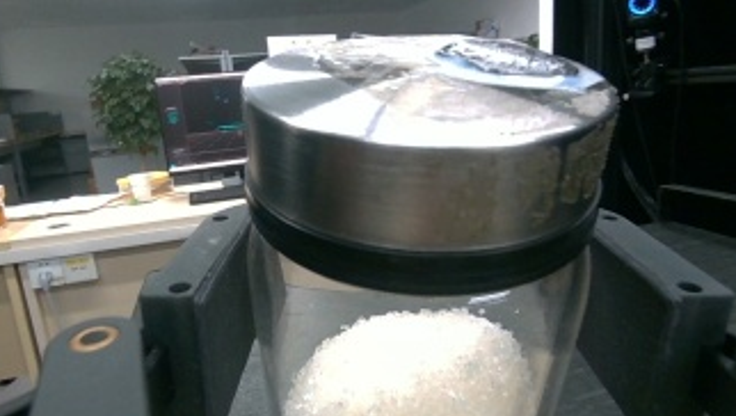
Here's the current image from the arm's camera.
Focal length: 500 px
Depth comparison of the spot at pixel x=69, y=108 and the steel lid seen at x=421, y=268: the farther is the spot at pixel x=69, y=108.
From the look of it, the spot at pixel x=627, y=193 is 1.33 metres from the camera.
The picture puts the spot at pixel x=51, y=323 at a depth of 1.38 metres.
The camera depth at the spot at pixel x=131, y=232 is 1.37 metres.
